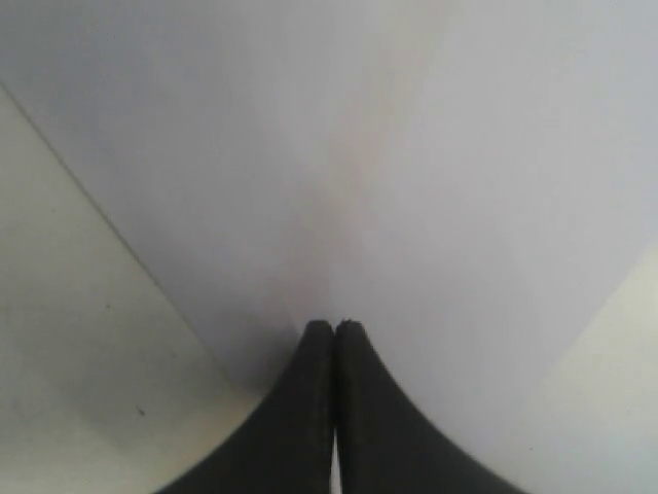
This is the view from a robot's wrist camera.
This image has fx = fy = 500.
Compute the depth of the spot at pixel (301,112) in camera coordinates.
11.7 centimeters
quick q: the spot at pixel (290,230) under 5 centimeters from the cam?
Nope
Is the distance from the camera to the spot at pixel (644,132) smaller than the distance from the camera to the spot at pixel (168,453)?
Nope
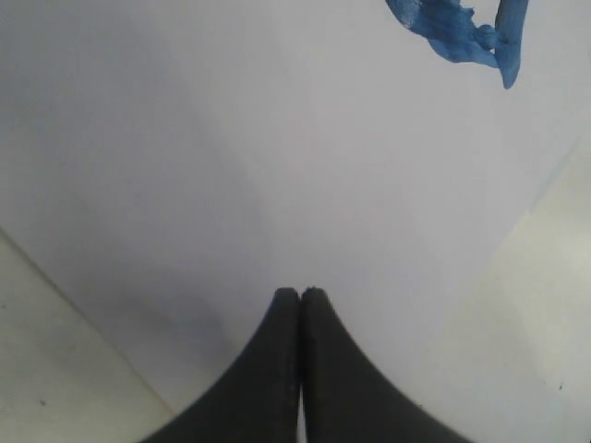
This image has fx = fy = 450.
Compute the depth of the spot at pixel (561,137) in camera coordinates.
23.5 centimeters
quick q: the spot at pixel (245,254) under 30 centimeters from the cam?
Yep
Is the distance from the camera to the spot at pixel (126,217) smaller than the distance from the camera to the spot at pixel (536,306)?
Yep
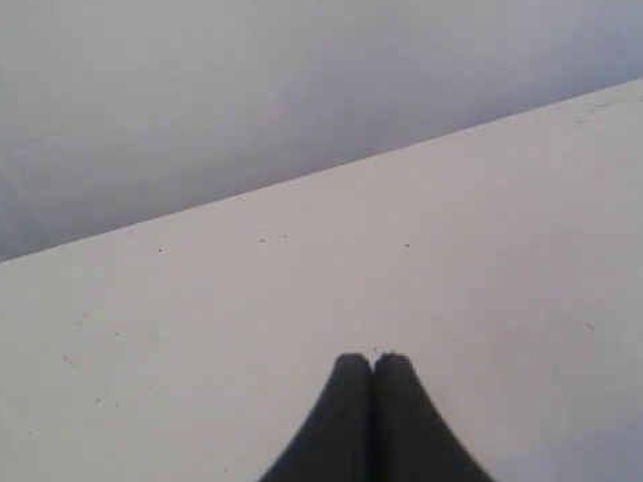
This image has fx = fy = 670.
Compute the depth of the spot at pixel (72,78) in camera coordinates.
61.3 centimeters
quick q: the spot at pixel (480,391) under 80 centimeters from the cam?
Yep
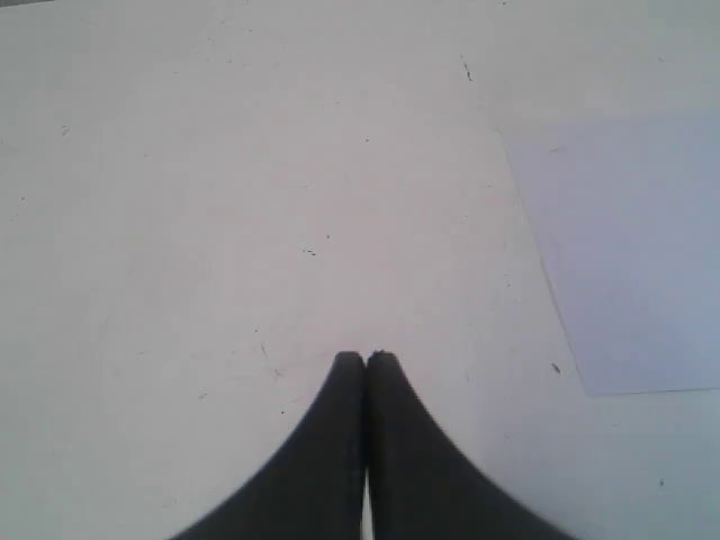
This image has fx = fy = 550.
Compute the depth of the spot at pixel (179,307) in camera coordinates.
30.0 centimeters
quick q: the spot at pixel (538,138) under 90 centimeters from the cam?
Yep
